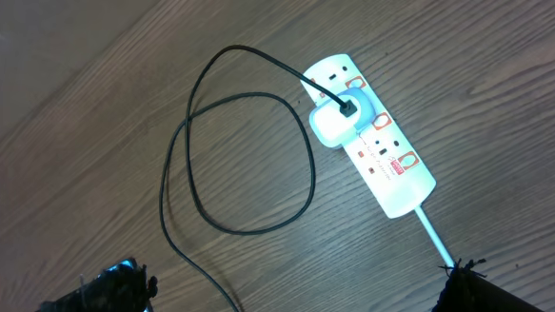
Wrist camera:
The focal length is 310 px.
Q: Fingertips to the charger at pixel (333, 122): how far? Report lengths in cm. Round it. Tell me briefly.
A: Measured at the fingertips, my distance to the charger at pixel (333, 122) is 26 cm.
